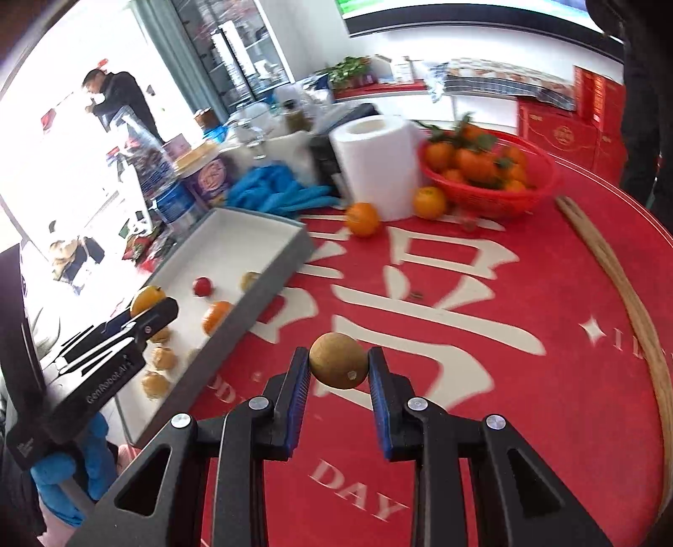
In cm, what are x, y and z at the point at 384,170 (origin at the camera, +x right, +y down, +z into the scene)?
(4.3, -11.2, 22.8)

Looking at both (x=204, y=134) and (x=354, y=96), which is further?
(x=204, y=134)

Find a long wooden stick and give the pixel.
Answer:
(623, 295)

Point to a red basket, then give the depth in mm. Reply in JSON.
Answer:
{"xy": [492, 198], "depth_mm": 193}

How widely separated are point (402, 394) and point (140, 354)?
140 mm

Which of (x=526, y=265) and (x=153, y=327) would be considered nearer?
(x=153, y=327)

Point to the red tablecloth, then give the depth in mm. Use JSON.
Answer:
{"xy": [484, 337], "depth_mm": 169}

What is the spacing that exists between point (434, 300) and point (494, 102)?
147.8cm

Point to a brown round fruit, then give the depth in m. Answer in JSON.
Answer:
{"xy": [339, 366], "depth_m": 0.104}

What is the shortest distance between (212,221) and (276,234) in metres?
0.141

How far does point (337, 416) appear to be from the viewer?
0.550 ft

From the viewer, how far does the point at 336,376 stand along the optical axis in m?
0.104

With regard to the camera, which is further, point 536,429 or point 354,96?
point 354,96

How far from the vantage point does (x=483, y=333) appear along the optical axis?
0.558 ft

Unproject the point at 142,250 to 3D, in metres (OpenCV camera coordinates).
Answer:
(-0.419, -0.079, 0.435)

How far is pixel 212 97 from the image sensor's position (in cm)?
173.6

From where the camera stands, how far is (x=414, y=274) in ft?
0.728

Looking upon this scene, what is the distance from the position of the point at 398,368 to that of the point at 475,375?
5.6 centimetres

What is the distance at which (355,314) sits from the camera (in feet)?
0.705

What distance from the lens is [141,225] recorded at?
0.407 m

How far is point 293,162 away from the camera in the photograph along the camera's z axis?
11.93 inches
